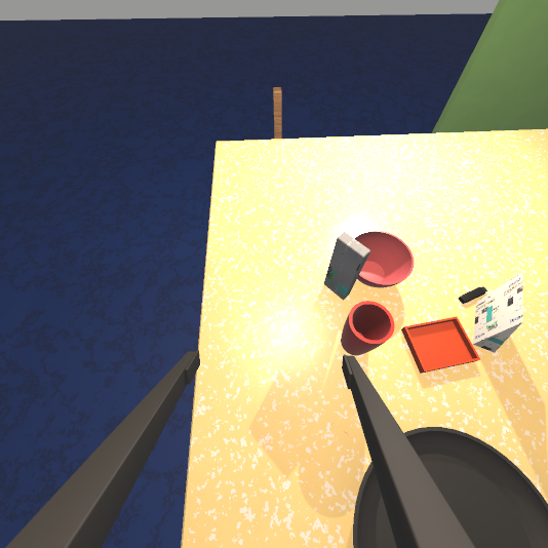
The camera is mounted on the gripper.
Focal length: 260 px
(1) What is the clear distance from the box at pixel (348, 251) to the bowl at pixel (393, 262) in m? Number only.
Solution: 0.007
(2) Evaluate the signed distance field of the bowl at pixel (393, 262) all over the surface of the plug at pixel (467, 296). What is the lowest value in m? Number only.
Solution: 0.087
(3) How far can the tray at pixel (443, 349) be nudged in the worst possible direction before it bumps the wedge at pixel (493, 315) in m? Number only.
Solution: 0.009
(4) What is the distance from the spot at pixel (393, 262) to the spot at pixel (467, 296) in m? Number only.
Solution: 0.109
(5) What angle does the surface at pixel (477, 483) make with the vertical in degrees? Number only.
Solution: 90
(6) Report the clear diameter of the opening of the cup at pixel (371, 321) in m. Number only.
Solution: 0.040
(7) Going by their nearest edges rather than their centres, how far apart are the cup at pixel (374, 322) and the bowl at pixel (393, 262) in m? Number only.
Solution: 0.043
